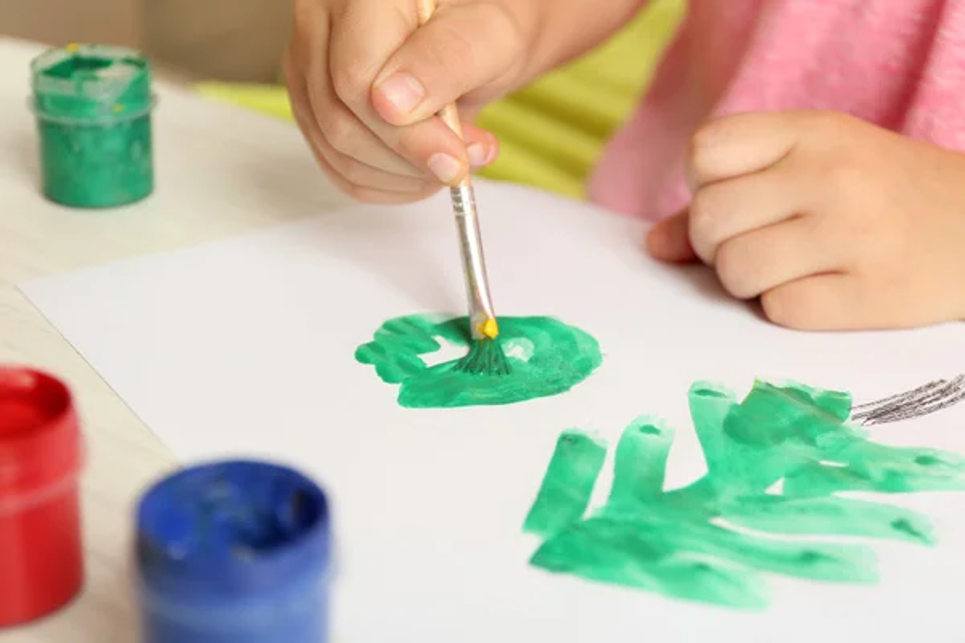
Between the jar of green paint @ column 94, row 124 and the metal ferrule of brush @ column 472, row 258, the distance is 11.1 cm.
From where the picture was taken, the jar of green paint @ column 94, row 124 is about 47.8 cm away.
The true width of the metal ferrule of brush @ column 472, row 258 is 0.5 cm.
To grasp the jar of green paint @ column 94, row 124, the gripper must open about 2.8 cm.
